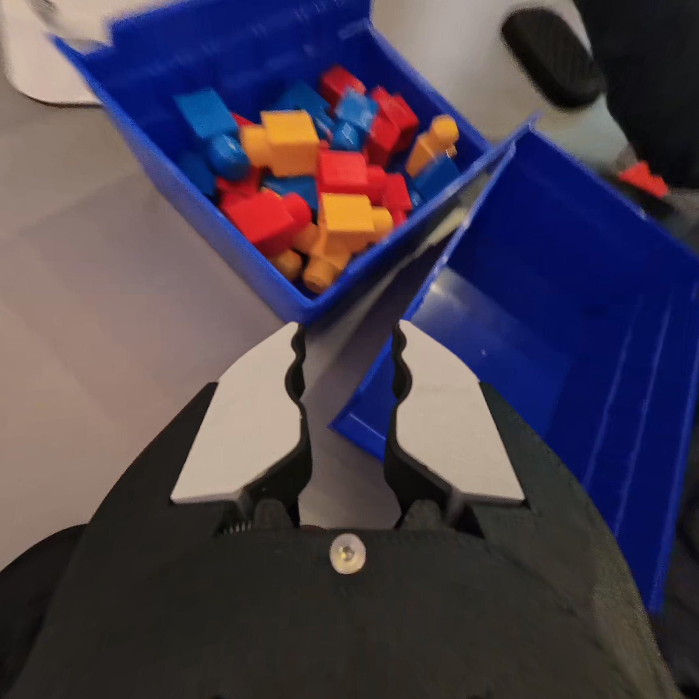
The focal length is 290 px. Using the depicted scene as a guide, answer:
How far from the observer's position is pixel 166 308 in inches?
9.51

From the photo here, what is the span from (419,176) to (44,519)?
399 millimetres

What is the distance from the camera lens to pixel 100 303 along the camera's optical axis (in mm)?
231

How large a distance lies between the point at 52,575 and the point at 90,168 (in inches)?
12.03

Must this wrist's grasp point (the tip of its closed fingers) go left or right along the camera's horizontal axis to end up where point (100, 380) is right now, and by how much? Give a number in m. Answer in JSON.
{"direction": "left", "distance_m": 0.185}

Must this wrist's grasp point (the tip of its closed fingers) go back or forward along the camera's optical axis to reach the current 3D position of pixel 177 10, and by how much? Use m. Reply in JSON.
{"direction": "forward", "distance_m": 0.050}

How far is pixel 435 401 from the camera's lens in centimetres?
8.4

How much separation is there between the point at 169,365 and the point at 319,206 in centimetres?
18.1

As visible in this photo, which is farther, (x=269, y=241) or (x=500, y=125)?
(x=500, y=125)

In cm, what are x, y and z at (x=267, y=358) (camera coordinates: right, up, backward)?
(-2.8, -0.3, -10.1)

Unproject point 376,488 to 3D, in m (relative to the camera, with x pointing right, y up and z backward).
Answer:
(0.023, -0.116, -0.246)

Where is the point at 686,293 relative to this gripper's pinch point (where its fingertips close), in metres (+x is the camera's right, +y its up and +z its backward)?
(0.304, 0.040, -0.122)

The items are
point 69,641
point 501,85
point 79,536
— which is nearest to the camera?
point 69,641

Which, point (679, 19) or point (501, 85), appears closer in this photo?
point (679, 19)

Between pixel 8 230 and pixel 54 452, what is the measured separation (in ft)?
0.578

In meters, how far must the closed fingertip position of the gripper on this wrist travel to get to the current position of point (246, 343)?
0.138

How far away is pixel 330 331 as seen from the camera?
0.270 m

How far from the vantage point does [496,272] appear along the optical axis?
1.087 feet

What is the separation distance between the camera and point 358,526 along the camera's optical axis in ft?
0.773

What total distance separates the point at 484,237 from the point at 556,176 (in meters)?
0.085

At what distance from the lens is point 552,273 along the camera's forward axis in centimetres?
33.3

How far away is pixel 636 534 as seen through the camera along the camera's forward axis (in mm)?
192

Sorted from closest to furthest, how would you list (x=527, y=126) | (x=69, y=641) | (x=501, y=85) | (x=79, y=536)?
(x=69, y=641) < (x=79, y=536) < (x=527, y=126) < (x=501, y=85)

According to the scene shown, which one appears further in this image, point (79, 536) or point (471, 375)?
point (79, 536)

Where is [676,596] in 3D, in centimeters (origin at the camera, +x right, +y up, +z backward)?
(27.2, -20.6, -24.4)

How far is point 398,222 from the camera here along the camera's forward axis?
0.280 meters

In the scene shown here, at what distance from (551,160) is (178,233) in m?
0.334
